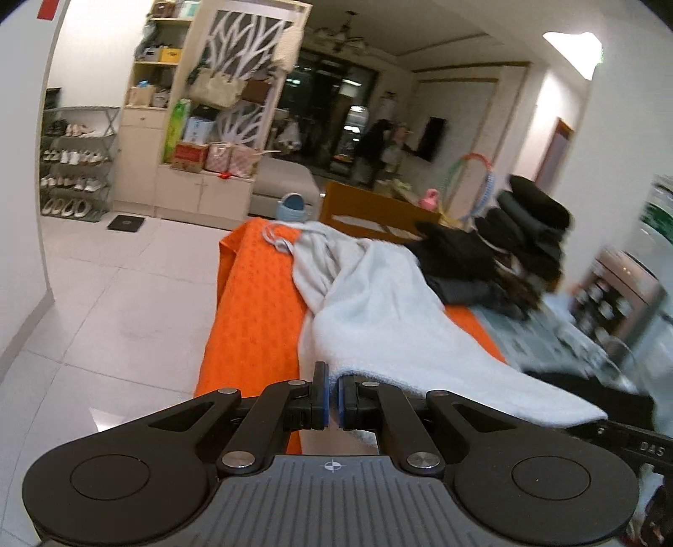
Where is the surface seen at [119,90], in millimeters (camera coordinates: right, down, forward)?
(-1628, -1550, 1624)

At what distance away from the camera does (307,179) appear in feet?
9.650

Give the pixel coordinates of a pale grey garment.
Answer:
[378,311]

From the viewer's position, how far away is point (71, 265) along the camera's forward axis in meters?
1.469

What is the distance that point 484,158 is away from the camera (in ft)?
9.218

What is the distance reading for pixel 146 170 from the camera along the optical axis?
203.7cm

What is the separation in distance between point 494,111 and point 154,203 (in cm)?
350.8

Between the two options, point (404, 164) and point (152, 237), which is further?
point (404, 164)

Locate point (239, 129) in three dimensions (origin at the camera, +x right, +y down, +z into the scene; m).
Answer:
(-0.772, -1.350, 2.284)

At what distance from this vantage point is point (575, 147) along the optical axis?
3.594 ft

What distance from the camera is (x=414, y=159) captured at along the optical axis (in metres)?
4.332

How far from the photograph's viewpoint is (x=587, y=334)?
82.5 centimetres

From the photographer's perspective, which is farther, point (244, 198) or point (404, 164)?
point (404, 164)

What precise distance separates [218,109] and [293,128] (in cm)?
149.6

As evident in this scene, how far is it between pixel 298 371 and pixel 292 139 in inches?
143.64

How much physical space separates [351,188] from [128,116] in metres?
2.086

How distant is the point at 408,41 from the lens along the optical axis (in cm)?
343.5

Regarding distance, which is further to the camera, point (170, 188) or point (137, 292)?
point (170, 188)
